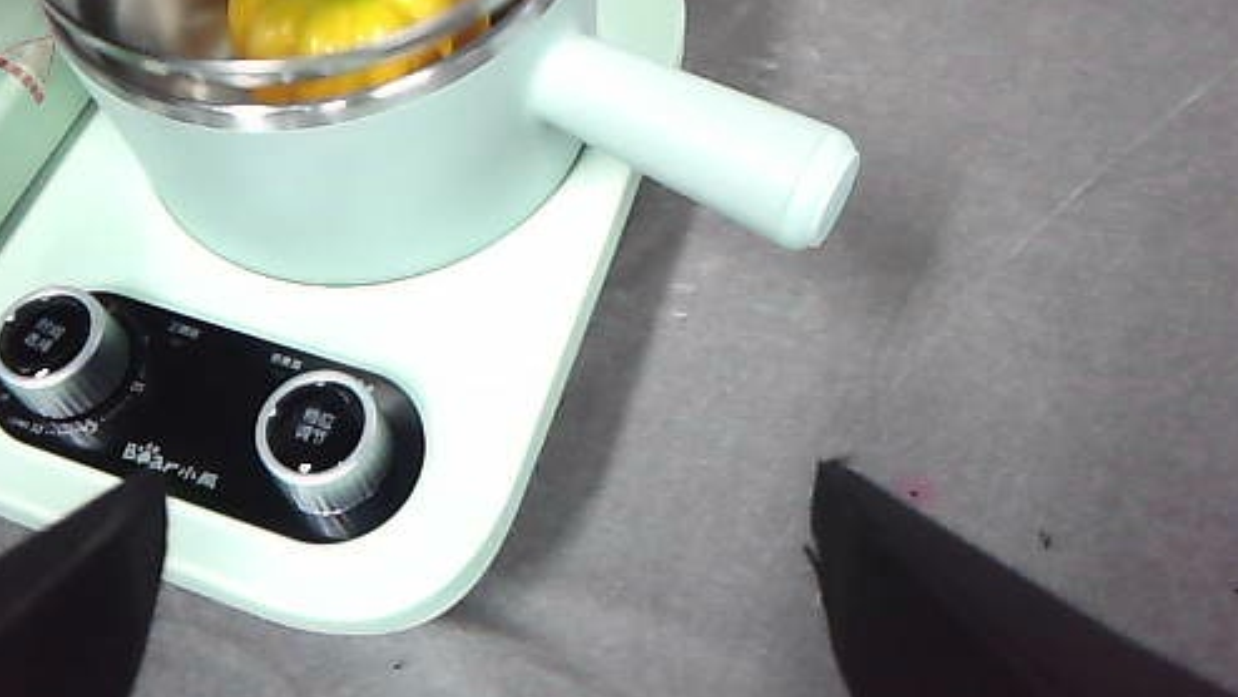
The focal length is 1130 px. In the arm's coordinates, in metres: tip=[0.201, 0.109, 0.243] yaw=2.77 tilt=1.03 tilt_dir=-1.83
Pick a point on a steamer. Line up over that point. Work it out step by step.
Steamer: pixel (394, 171)
Spot straight below the gripper: below the picture
Error right in the picture: about -0.044 m
Error up in the picture: about 0.141 m
Picture right, in the arm's axes = (cos(yaw), sin(yaw)) = (cos(2.77), sin(2.77)) = (-0.932, 0.363)
Picture up, in the arm's axes = (-sin(yaw), cos(yaw)) = (-0.363, -0.932)
Move = error right * picture right + error up * picture up = -0.044 * (-0.932, 0.363) + 0.141 * (-0.363, -0.932) = (-0.010, -0.147) m
Target = tip + move = (0.201, 0.109) + (-0.010, -0.147) = (0.191, -0.038) m
Length of the move = sqrt((-0.010)^2 + (-0.147)^2) = 0.147 m
Lined up already (within 0.02 m)? 0.147 >= 0.02, so no
